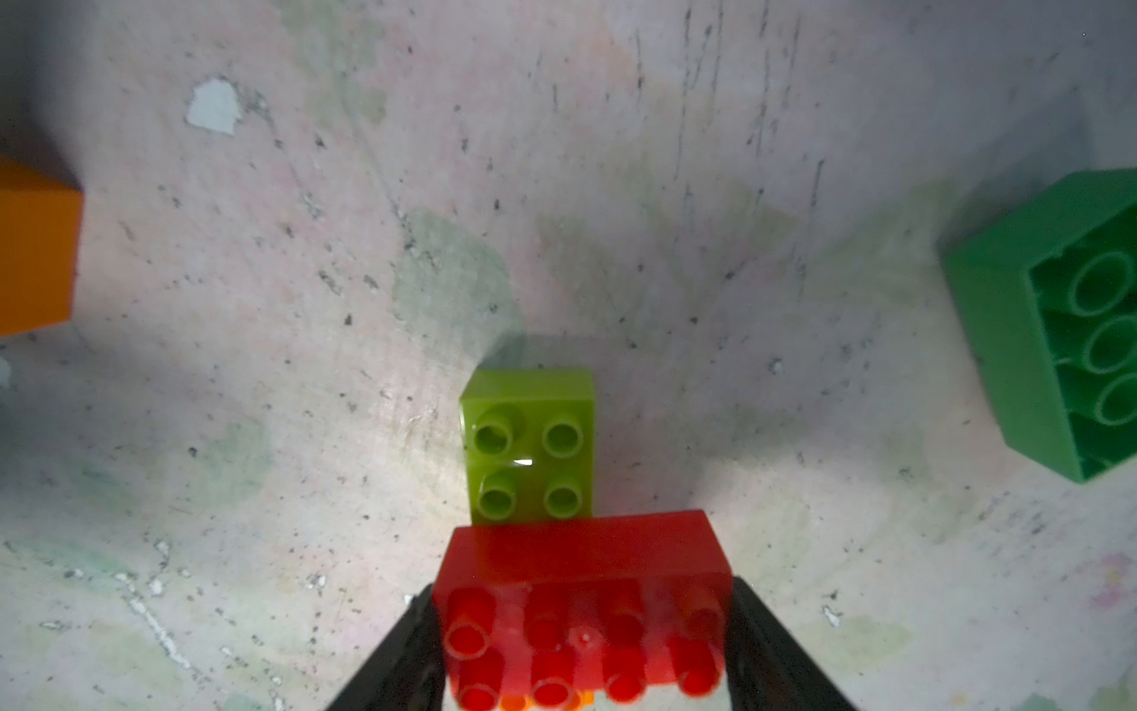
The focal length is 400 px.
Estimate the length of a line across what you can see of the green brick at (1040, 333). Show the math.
Actual span ≈ 6.3 cm
Edge pixels: (1040, 195), (1040, 463)
Span in pixels = 463 - 195 = 268 px
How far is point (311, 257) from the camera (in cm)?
8.9
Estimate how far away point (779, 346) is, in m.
0.101
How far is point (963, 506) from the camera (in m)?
0.122
